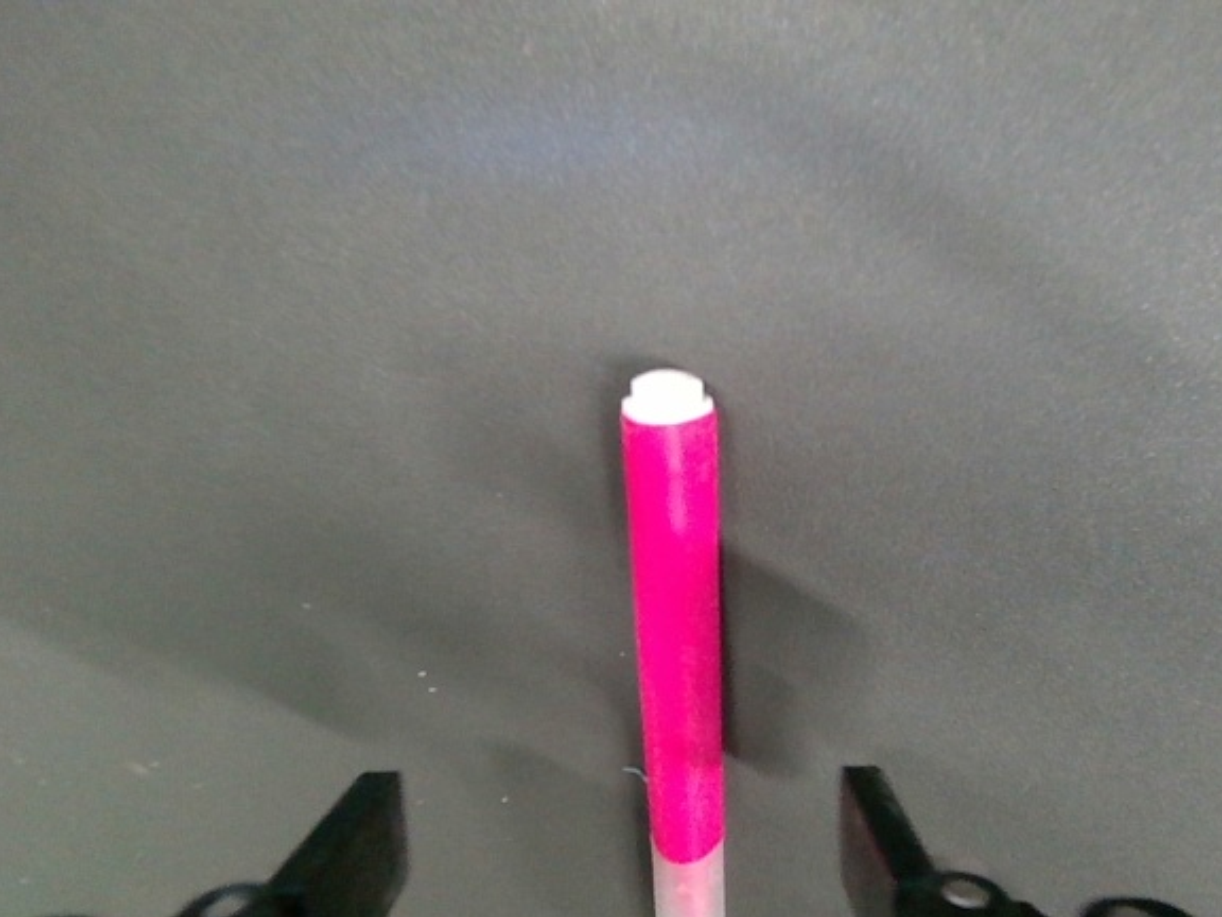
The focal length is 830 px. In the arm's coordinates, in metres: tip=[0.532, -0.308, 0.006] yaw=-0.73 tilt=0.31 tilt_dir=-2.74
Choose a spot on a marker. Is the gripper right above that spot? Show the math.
Marker: at (667, 408)
Spot straight below the gripper: (635, 792)
Error right in the picture ≈ 0.010 m
Error up in the picture ≈ 0.086 m
Picture right, in the arm's axes = (cos(yaw), sin(yaw)) = (cos(-0.73), sin(-0.73)) = (0.745, -0.667)
Picture up, in the arm's axes = (-sin(yaw), cos(yaw)) = (0.667, 0.745)
Move = error right × picture right + error up × picture up = 0.010 × (0.745, -0.667) + 0.086 × (0.667, 0.745) = (0.065, 0.057) m
New position = tip + move = (0.532, -0.308) + (0.065, 0.057) = (0.597, -0.251) m
Length of the move = √(0.065² + 0.057²) = 0.086 m
Lined up (within 0.02 m)? 0.086 ≥ 0.02, so no
